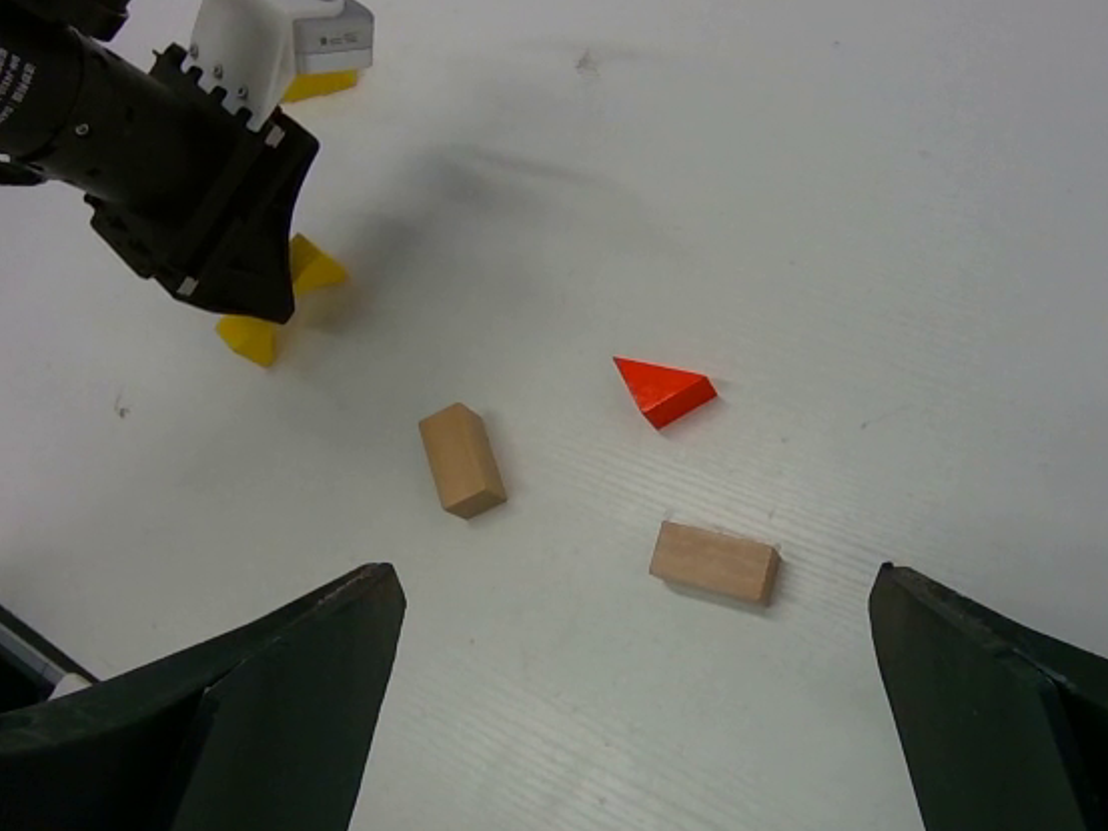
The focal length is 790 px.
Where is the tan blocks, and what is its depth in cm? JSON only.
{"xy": [461, 459], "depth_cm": 38.2}
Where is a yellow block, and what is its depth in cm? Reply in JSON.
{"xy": [249, 341], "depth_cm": 44.7}
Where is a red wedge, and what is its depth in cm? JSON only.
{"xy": [664, 391], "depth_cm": 35.9}
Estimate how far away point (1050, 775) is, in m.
0.083
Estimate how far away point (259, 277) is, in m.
0.406
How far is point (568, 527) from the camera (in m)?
0.382
